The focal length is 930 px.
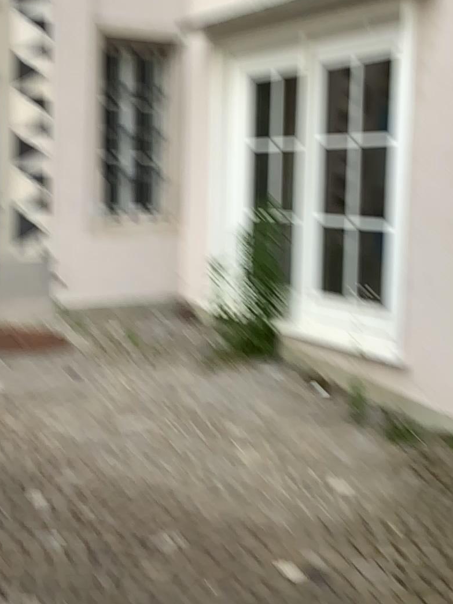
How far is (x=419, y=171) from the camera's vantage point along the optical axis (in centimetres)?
473

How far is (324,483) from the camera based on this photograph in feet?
13.1

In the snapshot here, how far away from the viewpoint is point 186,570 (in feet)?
10.4

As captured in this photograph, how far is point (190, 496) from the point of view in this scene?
3.75 m

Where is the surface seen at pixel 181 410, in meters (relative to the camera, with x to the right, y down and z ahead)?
(-0.23, 0.55, 4.75)

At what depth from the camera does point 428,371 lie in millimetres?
4808

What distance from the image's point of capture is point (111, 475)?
3.89m

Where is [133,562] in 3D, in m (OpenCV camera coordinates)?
(-0.32, 0.89, 3.20)

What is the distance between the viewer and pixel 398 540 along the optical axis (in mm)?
3545

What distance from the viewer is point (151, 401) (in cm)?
486

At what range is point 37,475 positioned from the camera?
3.83 m
